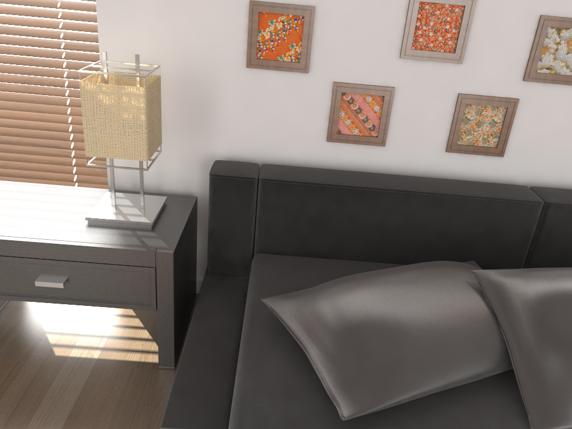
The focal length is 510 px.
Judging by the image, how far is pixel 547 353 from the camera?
1170 millimetres

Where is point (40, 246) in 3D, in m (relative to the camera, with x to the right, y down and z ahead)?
(-0.68, 0.09, 1.43)

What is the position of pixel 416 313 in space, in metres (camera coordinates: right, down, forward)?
(0.31, 0.24, 1.24)

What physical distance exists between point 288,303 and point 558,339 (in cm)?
64

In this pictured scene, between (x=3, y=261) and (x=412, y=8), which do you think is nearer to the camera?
(x=3, y=261)

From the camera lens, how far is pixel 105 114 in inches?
55.8

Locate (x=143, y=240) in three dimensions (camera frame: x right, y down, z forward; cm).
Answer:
(-41, 8, 148)

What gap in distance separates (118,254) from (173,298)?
201 millimetres

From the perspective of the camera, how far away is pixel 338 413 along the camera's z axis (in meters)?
1.06

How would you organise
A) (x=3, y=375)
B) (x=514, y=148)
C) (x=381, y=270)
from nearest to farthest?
(x=381, y=270) → (x=3, y=375) → (x=514, y=148)

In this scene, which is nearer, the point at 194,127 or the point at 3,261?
the point at 3,261

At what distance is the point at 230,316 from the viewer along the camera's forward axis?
158cm

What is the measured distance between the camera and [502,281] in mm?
1327

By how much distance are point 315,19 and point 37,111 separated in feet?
3.76

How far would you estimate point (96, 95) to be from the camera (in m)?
1.40

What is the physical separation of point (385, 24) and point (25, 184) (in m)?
1.30

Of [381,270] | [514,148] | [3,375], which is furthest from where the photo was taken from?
[514,148]

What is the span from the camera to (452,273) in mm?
1384

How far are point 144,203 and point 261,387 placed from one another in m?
0.77

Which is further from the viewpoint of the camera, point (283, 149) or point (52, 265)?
point (283, 149)

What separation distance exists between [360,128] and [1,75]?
137 cm

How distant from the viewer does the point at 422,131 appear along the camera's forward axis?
173 centimetres

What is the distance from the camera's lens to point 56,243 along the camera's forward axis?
143 centimetres
